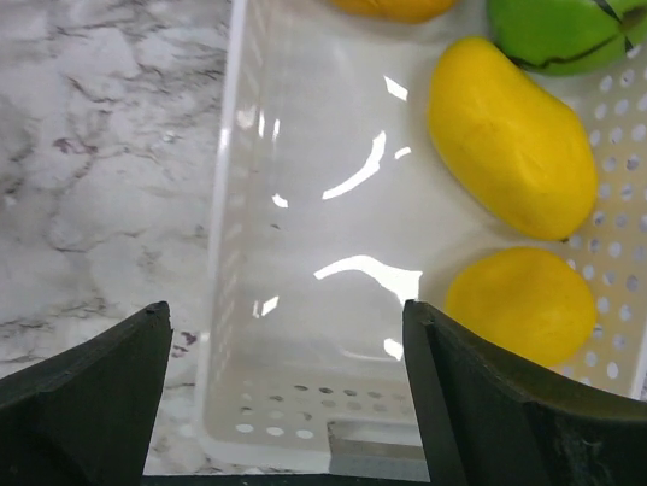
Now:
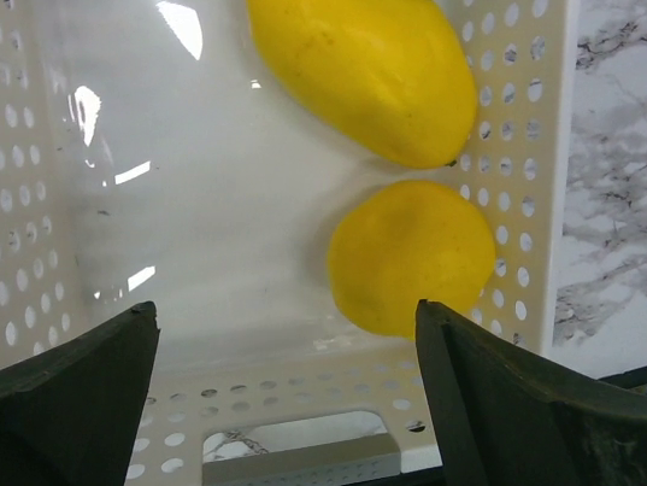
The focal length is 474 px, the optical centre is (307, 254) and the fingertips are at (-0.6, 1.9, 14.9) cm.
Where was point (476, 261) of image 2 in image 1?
[582, 320]
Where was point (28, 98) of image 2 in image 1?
[251, 130]
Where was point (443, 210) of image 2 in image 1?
[559, 273]
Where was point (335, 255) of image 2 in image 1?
[454, 296]
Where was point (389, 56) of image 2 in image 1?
[537, 148]
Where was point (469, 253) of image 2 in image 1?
[577, 313]
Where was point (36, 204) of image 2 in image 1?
[238, 210]
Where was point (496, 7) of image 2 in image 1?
[625, 124]
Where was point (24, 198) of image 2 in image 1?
[236, 203]
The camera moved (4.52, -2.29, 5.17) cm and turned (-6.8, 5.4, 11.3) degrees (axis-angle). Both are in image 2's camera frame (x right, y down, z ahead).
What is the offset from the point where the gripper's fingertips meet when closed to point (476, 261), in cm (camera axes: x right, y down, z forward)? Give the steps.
Same point in image 1: (582, 320)
Lens distortion: small
With the camera's turn undone = (582, 320) rotated by (6.8, -5.4, -11.3) degrees = (526, 214)
Parallax in x = 526 − 476 = 50 px
Pixels from centre = 526 − 307 = 219 px
Depth = (focal length × move right − pixels from centre × move ahead) / parallax = (474 × 4.52 − 219 × 5.17) / 50 = (2142.48 − 1132.23) / 50 = 1010.25 / 50 = 20.2 cm
Right of the camera = (x − centre x) × depth / focal length = (476 − 307) × 20.2 / 474 = 7.2 cm
Down from the camera = (y − centre y) × depth / focal length = (261 − 254) × 20.2 / 474 = 0.3 cm
Offset = (right, down, depth) − fingertips = (7.2, 0.3, 20.2) − (-0.6, 1.9, 14.9) = (7.8, -1.6, 5.3) cm
Would closing now pinch that exact spot? no
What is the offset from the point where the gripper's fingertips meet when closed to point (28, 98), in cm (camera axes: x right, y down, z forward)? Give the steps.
Same point in image 1: (251, 130)
Lens distortion: small
With the camera's turn undone = (251, 130) rotated by (6.8, -5.4, -11.3) degrees = (172, 84)
Parallax in x = 172 − 28 = 144 px
Pixels from centre = 172 − 307 = -135 px
Depth = (focal length × move right − pixels from centre × move ahead) / parallax = (474 × 4.52 − (-135) × 5.17) / 144 = (2142.48 − (-697.95)) / 144 = 2840.43 / 144 = 19.7 cm
Right of the camera ≈ -11.8 cm
Down from the camera ≈ -6.6 cm
Offset = (right, down, depth) − fingertips = (-11.8, -6.6, 19.7) − (-0.6, 1.9, 14.9) = (-11.2, -8.5, 4.8) cm
Would closing now pinch that exact spot? no
